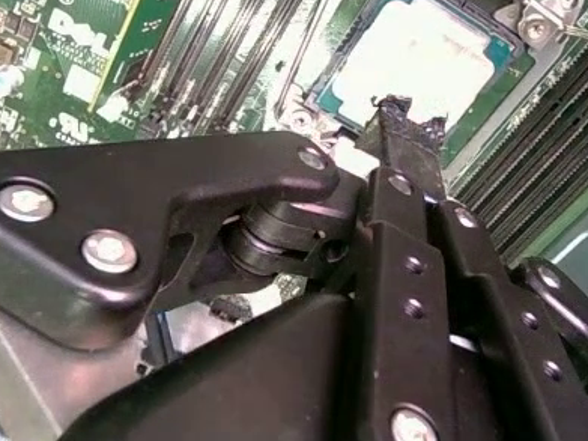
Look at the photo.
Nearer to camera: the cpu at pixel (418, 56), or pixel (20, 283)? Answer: Pixel (20, 283).
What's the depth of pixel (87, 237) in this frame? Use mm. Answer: ~73 millimetres.
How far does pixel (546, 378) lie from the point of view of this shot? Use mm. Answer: ~80 millimetres.
